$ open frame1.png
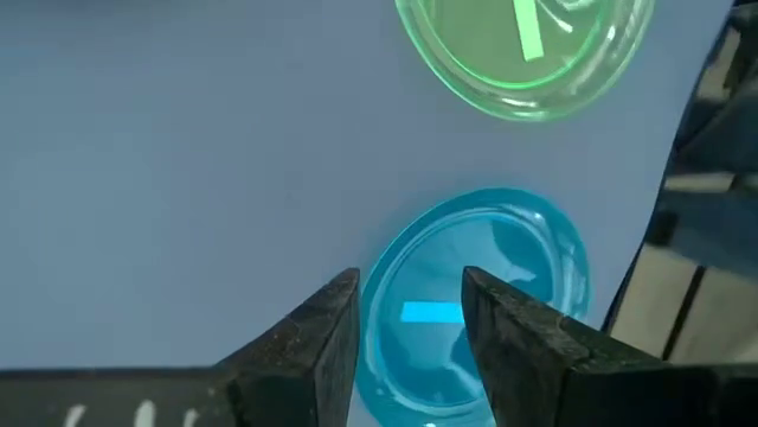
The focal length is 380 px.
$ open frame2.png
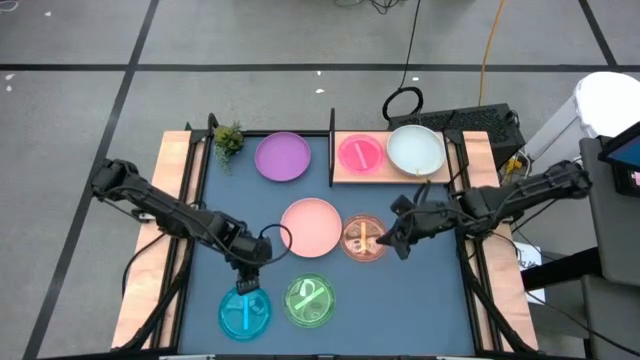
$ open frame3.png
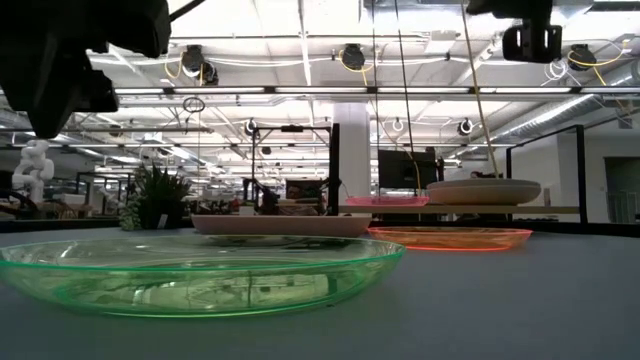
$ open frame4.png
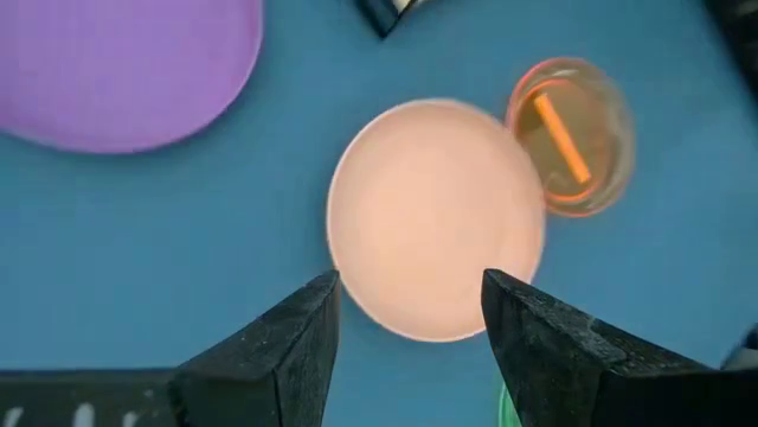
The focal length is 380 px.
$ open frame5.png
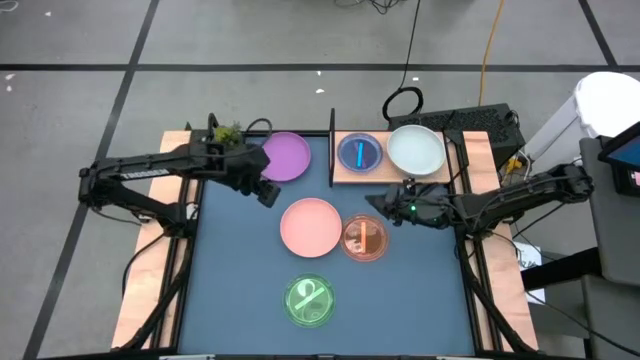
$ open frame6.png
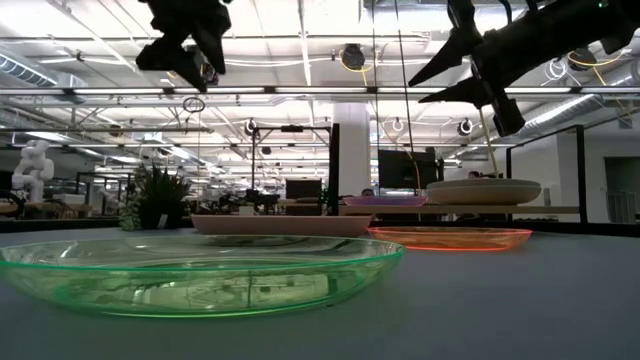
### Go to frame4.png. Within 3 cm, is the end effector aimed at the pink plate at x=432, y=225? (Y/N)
N

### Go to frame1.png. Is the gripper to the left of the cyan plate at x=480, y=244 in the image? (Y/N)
Y

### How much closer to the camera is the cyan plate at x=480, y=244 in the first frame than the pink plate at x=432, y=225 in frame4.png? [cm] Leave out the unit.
11.7

